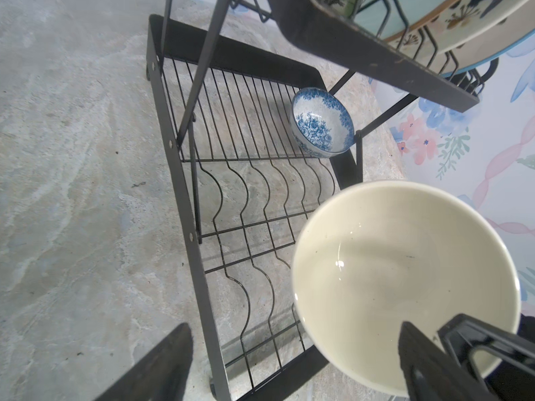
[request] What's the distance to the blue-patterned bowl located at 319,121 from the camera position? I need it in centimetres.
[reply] Approx. 41.0 centimetres.
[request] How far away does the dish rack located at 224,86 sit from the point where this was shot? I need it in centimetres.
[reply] Approx. 37.3 centimetres.
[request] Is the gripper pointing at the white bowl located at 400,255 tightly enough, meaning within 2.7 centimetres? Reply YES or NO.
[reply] NO.
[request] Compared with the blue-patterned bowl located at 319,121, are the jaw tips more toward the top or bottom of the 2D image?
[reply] Bottom.
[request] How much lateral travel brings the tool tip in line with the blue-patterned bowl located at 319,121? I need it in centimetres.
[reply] Right 4.9 centimetres.
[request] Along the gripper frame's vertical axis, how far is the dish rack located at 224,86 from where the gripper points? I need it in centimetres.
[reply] Up 8.5 centimetres.
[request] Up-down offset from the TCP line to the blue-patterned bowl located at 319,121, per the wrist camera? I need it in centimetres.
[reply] Up 3.1 centimetres.
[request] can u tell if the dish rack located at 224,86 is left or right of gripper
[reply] Left.
